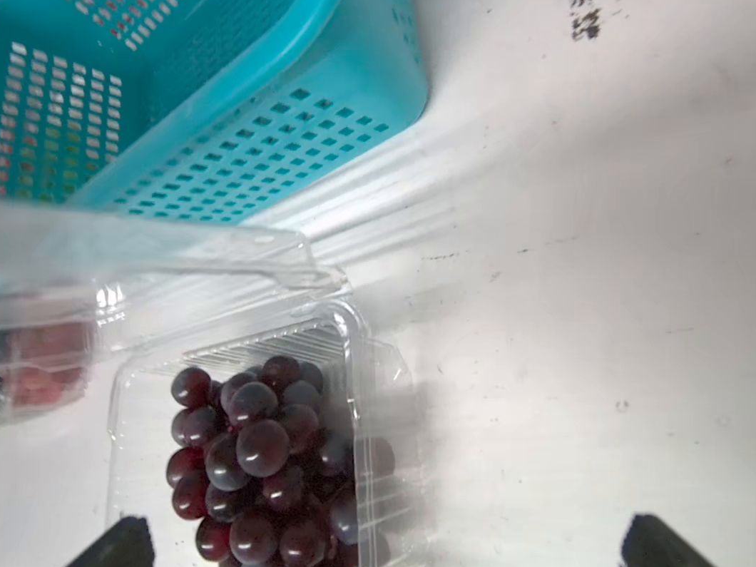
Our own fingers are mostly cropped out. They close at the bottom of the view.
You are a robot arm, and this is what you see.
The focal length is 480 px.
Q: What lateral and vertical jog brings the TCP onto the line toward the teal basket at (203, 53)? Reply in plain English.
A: 14.7 centimeters to the left and 6.0 centimeters up, then it's aligned.
